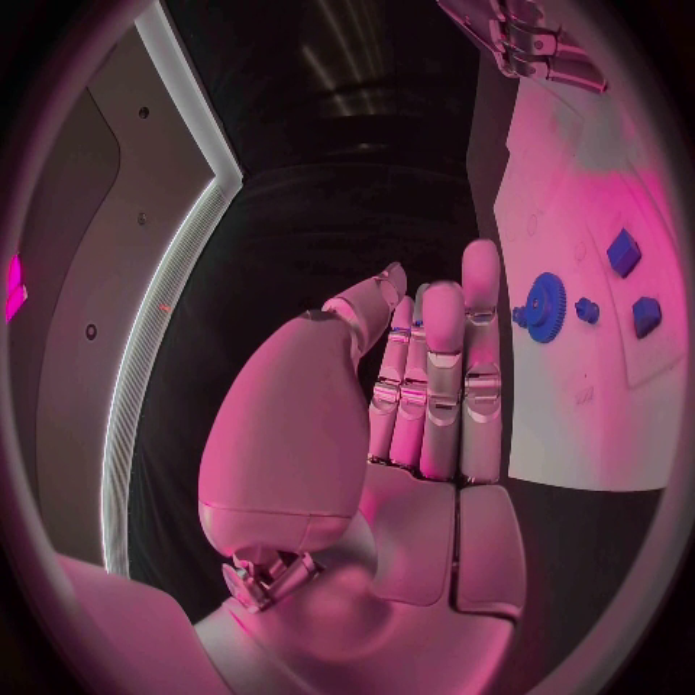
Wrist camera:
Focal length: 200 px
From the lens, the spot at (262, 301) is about 82 cm away.
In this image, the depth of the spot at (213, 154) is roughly 115 cm.
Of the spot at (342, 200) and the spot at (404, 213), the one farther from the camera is the spot at (342, 200).
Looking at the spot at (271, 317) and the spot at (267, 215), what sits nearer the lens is the spot at (271, 317).
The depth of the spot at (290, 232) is 93 cm.
